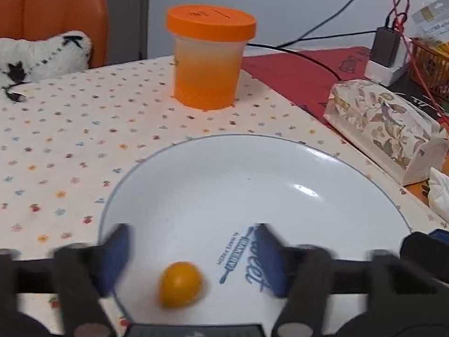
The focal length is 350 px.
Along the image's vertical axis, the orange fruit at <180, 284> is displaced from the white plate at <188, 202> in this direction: down.
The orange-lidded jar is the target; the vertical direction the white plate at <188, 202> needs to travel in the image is up.
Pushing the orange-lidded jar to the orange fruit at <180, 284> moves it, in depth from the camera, closer
